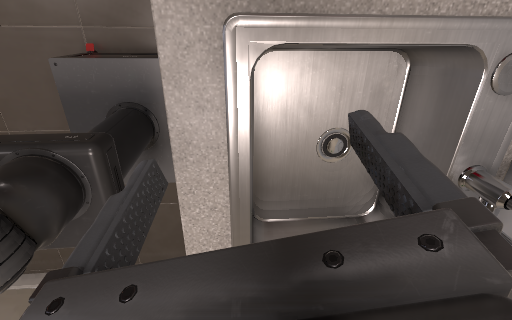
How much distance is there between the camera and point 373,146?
0.112 metres

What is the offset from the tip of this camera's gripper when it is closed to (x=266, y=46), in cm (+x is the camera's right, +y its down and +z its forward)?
(1.7, -15.4, 22.0)

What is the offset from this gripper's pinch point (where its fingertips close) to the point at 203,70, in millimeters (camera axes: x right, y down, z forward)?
(-72, -123, 228)

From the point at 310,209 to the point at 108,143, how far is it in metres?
0.512

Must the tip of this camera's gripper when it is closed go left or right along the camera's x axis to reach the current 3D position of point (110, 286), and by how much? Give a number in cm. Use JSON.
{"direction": "left", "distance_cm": 3.5}

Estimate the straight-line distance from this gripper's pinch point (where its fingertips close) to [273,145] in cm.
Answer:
47.8

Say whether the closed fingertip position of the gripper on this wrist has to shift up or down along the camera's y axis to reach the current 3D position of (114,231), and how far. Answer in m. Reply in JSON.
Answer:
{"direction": "down", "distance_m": 0.035}

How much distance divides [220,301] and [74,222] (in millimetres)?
654

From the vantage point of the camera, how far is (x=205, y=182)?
18.19 inches

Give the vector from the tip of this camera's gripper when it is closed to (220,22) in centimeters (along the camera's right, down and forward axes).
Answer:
(-4.5, -17.9, 20.4)

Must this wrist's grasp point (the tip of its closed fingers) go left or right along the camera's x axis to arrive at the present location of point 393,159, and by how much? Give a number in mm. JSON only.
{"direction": "right", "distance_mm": 55}

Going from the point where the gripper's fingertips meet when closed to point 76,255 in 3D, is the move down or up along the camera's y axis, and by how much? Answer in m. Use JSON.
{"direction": "down", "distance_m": 0.042}

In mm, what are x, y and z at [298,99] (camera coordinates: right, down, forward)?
(93, -133, 587)

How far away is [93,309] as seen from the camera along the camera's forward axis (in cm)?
6.5

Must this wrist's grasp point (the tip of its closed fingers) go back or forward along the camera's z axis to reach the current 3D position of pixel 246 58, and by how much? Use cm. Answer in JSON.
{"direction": "forward", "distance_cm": 22.4}

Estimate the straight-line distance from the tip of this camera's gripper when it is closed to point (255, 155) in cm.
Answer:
48.2

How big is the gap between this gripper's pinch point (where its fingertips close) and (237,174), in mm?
306

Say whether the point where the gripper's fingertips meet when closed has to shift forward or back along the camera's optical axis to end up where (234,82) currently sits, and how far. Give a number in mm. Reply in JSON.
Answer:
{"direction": "forward", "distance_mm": 236}

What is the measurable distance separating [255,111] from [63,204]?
1.334 ft

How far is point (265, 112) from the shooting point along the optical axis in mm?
593
